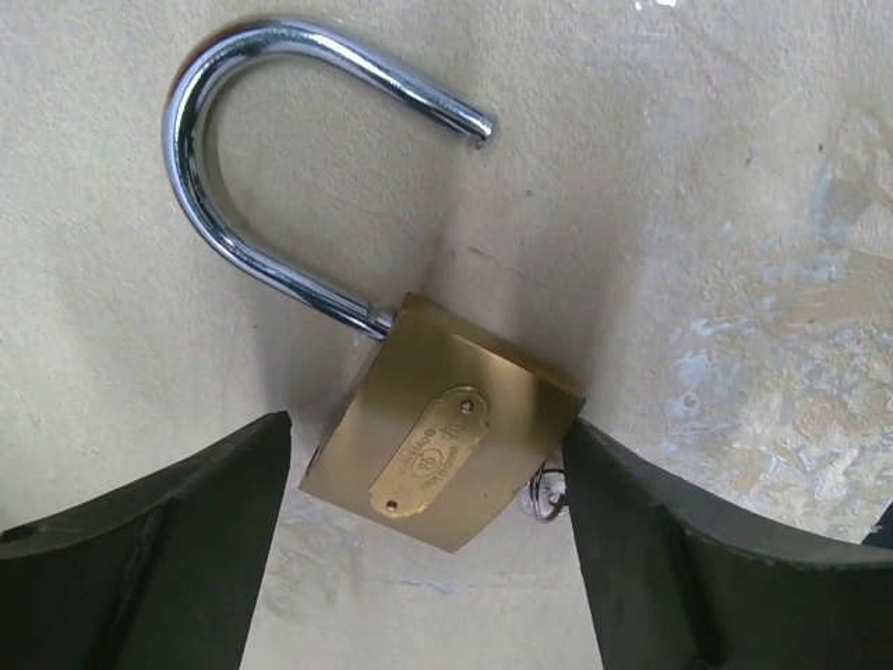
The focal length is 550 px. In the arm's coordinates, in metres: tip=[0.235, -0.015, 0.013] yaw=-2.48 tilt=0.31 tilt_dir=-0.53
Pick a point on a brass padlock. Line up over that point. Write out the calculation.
Brass padlock: at (454, 418)
Going straight down, the gripper lands at: (425, 429)
Error right in the image ≈ 0.009 m
Error up in the image ≈ 0.013 m
Image right, in the arm's axes = (cos(yaw), sin(yaw)) = (cos(-2.48), sin(-2.48)) = (-0.789, -0.614)
Image up, in the arm's axes = (-sin(yaw), cos(yaw)) = (0.614, -0.789)
Move = error right × image right + error up × image up = 0.009 × (-0.789, -0.614) + 0.013 × (0.614, -0.789) = (0.001, -0.016) m
Target = tip + move = (0.235, -0.015) + (0.001, -0.016) = (0.236, -0.031) m
Distance to move = √(0.001² + (-0.016)²) = 0.016 m
Lined up before moving (within 0.02 m)? 0.016 < 0.02, so yes
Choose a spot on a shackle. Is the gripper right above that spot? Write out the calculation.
Shackle: at (243, 45)
Going straight down, the gripper lands at: (425, 429)
Error right in the image ≈ -0.034 m
Error up in the image ≈ 0.092 m
Image right, in the arm's axes = (cos(yaw), sin(yaw)) = (cos(-2.48), sin(-2.48)) = (-0.789, -0.614)
Image up, in the arm's axes = (-sin(yaw), cos(yaw)) = (0.614, -0.789)
Move = error right × image right + error up × image up = -0.034 × (-0.789, -0.614) + 0.092 × (0.614, -0.789) = (0.083, -0.052) m
Target = tip + move = (0.235, -0.015) + (0.083, -0.052) = (0.318, -0.067) m
Distance to move = √(0.083² + (-0.052)²) = 0.098 m
Lined up (within 0.02 m)? 0.098 ≥ 0.02, so no
